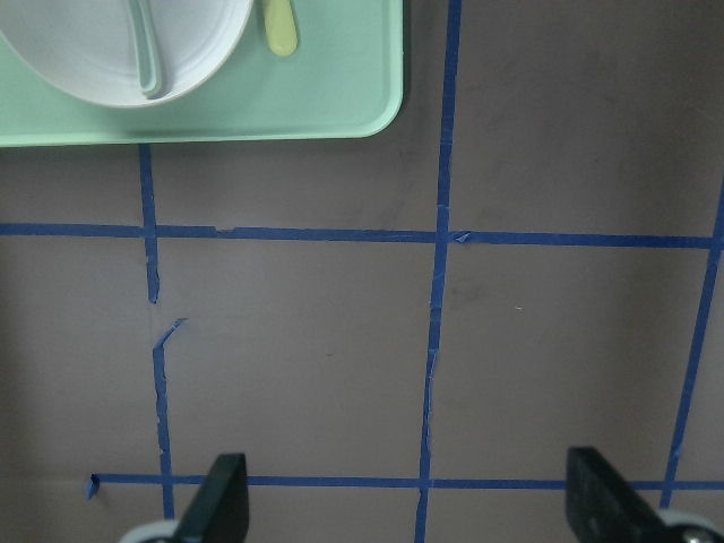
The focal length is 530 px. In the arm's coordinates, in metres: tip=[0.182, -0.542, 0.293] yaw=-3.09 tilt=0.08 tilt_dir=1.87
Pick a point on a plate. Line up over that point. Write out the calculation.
Plate: pixel (79, 44)
Spot straight below the gripper: (374, 280)
Gap right in the image ≈ -0.218 m
Gap up in the image ≈ 0.191 m
Image right, in the arm's axes = (cos(yaw), sin(yaw)) = (cos(-3.09), sin(-3.09)) = (-0.999, -0.052)
Image up, in the arm's axes = (-sin(yaw), cos(yaw)) = (0.052, -0.999)
Move = gap right * image right + gap up * image up = -0.218 * (-0.999, -0.052) + 0.191 * (0.052, -0.999) = (0.228, -0.179) m
Target = tip + move = (0.182, -0.542) + (0.228, -0.179) = (0.410, -0.721) m
Distance to move = sqrt(0.228^2 + (-0.179)^2) = 0.290 m
Lined up before the move (within 0.02 m)? 0.290 >= 0.02, so no
